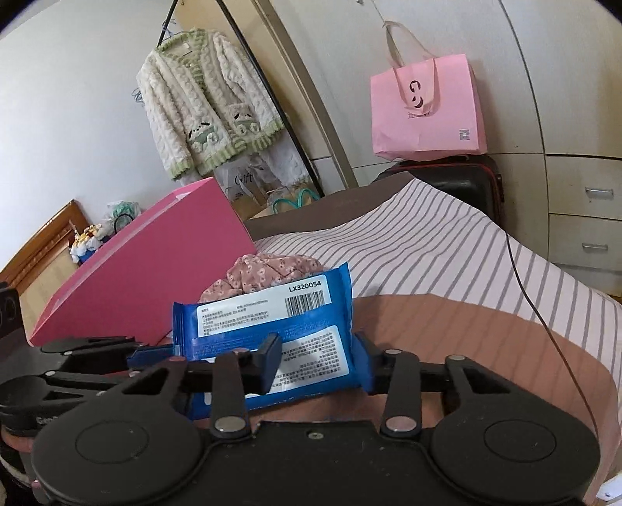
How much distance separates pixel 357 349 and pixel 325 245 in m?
0.194

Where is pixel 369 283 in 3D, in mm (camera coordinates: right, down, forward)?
(42, 7, 221)

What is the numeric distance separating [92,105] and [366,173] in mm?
1590

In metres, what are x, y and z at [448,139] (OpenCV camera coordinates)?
(0.321, -0.326, 0.588)

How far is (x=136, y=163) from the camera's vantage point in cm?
136.5

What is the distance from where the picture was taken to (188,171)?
1.031m

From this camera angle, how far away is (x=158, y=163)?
144.6 cm

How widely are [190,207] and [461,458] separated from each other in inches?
12.51

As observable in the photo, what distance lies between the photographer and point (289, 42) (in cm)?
94.0

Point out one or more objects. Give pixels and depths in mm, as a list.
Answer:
- striped pink-and-white bed cover (447,249): 215 mm

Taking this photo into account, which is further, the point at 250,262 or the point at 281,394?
the point at 250,262

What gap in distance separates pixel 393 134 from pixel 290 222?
0.476m

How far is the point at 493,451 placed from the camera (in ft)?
0.139

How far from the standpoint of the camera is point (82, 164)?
1.165 metres

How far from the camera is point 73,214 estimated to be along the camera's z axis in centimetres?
117.7

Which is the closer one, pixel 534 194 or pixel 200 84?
pixel 534 194

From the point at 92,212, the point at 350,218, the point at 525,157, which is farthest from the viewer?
the point at 92,212

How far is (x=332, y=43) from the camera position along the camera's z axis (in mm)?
713
